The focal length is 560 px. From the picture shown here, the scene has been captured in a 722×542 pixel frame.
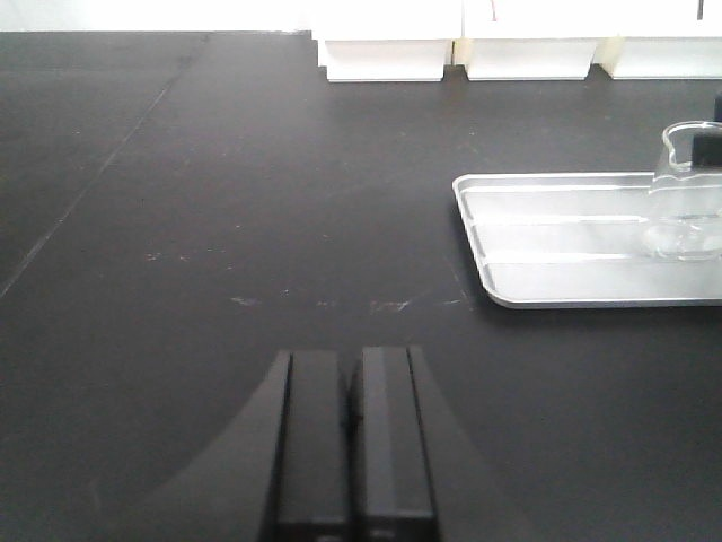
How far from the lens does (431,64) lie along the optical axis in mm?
600

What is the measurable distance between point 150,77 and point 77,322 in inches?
16.00

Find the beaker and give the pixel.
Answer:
(688,195)

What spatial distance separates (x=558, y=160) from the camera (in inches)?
18.23

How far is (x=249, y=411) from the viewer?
0.092 meters

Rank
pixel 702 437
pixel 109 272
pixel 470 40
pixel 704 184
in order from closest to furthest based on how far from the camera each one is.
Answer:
pixel 702 437, pixel 704 184, pixel 109 272, pixel 470 40

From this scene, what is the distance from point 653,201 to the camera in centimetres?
34.8

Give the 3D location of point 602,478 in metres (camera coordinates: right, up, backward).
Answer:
(0.107, -0.097, -0.236)

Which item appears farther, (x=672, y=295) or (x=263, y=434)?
(x=672, y=295)

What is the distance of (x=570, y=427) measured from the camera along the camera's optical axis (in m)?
0.257

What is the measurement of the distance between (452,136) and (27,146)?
1.254 feet

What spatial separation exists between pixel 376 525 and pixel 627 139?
19.80 inches

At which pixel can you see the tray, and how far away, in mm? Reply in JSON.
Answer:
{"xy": [553, 242], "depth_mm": 369}

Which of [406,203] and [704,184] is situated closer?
[704,184]

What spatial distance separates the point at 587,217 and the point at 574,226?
0.050 ft

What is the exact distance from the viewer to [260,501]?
2.70 inches

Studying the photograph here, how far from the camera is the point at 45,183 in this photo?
1.457 feet

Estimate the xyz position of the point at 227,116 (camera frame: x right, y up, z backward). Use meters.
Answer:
(-0.121, 0.130, -0.548)

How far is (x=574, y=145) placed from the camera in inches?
19.12
